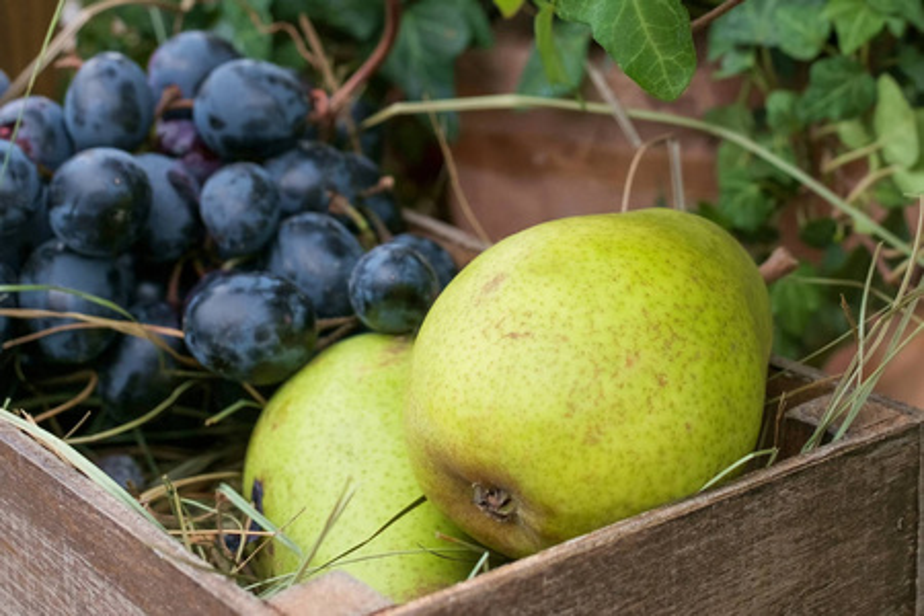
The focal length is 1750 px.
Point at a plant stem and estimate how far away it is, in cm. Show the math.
Location: (653, 120)
Edge pixels: (366, 120), (908, 247)
Span in the image = √((908 − 366)² + (247 − 120)²) = 557 px
Physical span ≈ 15.7 cm
Depth = focal length × physical span / span in the image = 1750 × 15.7 / 557 = 49.3 cm
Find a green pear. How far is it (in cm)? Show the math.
Location: (586, 374)
Edge pixels: (421, 481), (754, 267)
Span in the image = √((754 − 421)² + (481 − 267)²) = 396 px
Physical span ≈ 7.7 cm
Depth = focal length × physical span / span in the image = 1750 × 7.7 / 396 = 34.0 cm
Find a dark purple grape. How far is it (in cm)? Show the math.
Location: (249, 327)
Edge pixels: (183, 315), (315, 337)
Span in the image = √((315 − 183)² + (337 − 315)²) = 134 px
Physical span ≈ 3.0 cm
Depth = focal length × physical span / span in the image = 1750 × 3.0 / 134 = 39.2 cm
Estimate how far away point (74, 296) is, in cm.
39.7
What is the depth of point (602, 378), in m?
0.333
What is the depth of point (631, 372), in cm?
33.4
